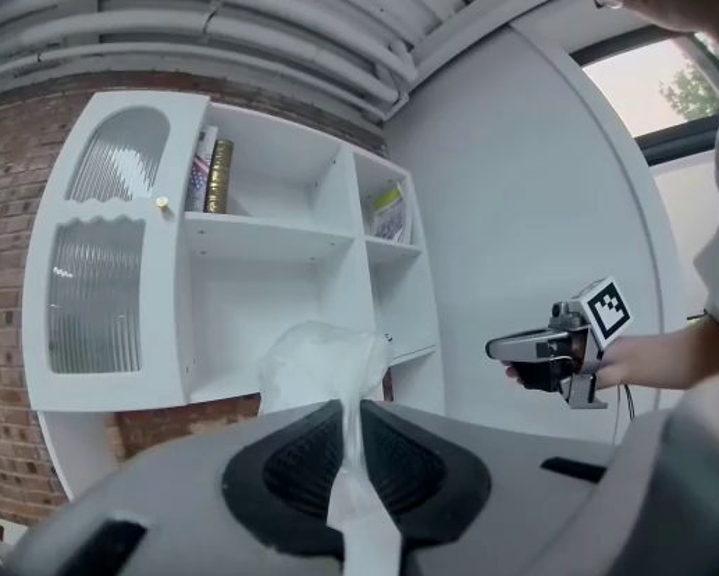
> Does the spot at x=473, y=150 appear deeper in the image than the spot at x=392, y=476?
A. No B. Yes
B. Yes
> Estimate the camera's range to the spot at x=248, y=132.
A. 7.5 inches B. 18.0 inches C. 11.6 inches D. 4.9 inches
B. 18.0 inches
> distance from the spot at x=187, y=180 to the spot at x=502, y=217?
A. 25.6 inches B. 15.6 inches C. 42.2 inches D. 69.5 inches
C. 42.2 inches
> Which one's nearer, the spot at x=486, y=227 or the spot at x=313, y=152?
A. the spot at x=486, y=227 B. the spot at x=313, y=152
B. the spot at x=313, y=152
> Let me know the depth of the spot at x=502, y=217.
A. 31.8 inches B. 66.4 inches
A. 31.8 inches
> How far do you reckon the spot at x=392, y=476 is from the spot at x=248, y=132?
A. 48.4 inches B. 28.0 inches
B. 28.0 inches
